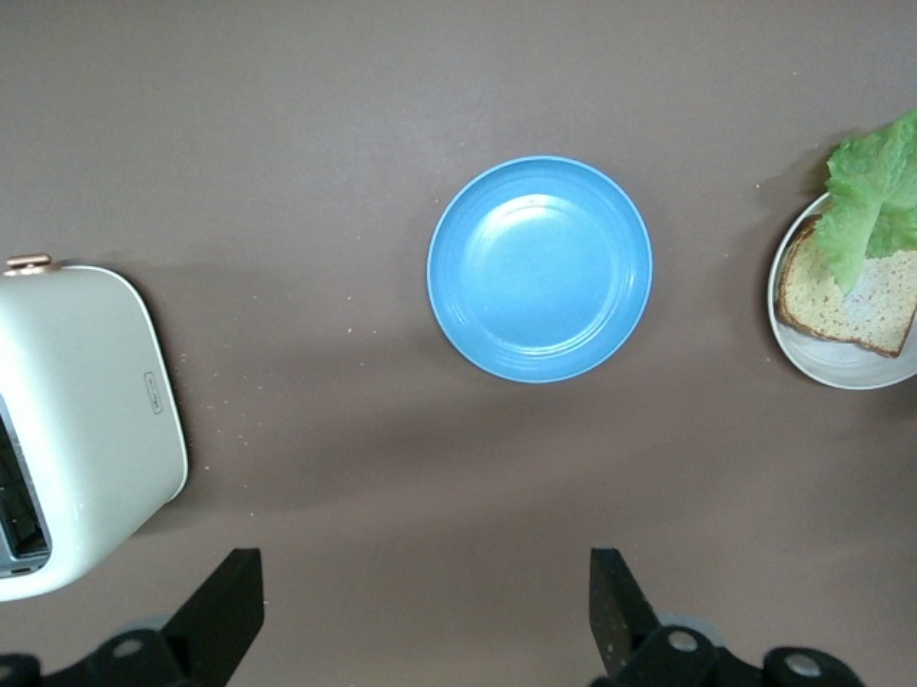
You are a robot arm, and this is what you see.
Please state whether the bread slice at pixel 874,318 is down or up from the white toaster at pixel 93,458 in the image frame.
up

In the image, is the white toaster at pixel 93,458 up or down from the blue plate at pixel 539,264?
down

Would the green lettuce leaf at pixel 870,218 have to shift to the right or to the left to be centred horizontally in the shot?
left

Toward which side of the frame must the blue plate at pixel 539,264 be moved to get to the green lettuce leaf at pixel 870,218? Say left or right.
right

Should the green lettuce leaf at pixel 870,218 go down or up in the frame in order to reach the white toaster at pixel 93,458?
down

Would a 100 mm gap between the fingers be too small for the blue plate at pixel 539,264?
yes

